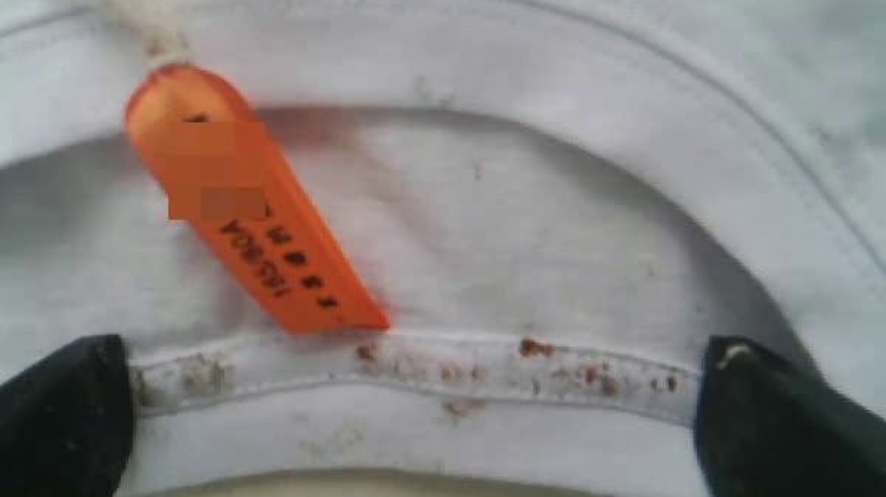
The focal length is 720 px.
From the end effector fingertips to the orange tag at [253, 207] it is 0.042 metres.
